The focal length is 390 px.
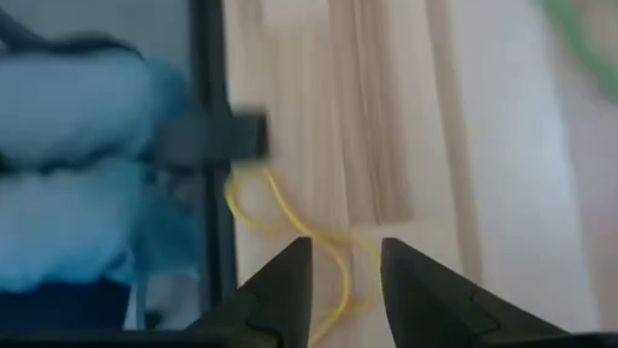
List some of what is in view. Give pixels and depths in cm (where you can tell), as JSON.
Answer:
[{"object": "yellow band", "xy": [286, 223]}, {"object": "black frame rail", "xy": [214, 224], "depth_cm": 19.0}]

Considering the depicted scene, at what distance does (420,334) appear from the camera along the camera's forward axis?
78 millimetres

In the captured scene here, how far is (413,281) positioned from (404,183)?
0.310ft

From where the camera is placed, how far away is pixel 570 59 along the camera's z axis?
0.517ft

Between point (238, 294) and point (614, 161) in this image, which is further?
point (614, 161)

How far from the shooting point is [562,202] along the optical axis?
152mm

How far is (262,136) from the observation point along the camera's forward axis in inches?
7.43

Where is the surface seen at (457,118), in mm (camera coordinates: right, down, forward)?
(64, -24, 168)

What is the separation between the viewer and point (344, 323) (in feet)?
0.560

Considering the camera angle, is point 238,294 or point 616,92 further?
point 616,92

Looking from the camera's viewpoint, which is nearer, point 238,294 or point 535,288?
point 238,294

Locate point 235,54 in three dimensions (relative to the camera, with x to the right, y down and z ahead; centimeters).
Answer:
(-3.8, -6.1, 20.2)

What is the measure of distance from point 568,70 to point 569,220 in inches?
2.39

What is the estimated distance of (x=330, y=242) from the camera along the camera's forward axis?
0.177 m

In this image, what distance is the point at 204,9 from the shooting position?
8.22 inches

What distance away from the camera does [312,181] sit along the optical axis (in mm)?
184

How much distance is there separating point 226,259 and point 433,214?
0.322ft

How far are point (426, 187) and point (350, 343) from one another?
0.076 m
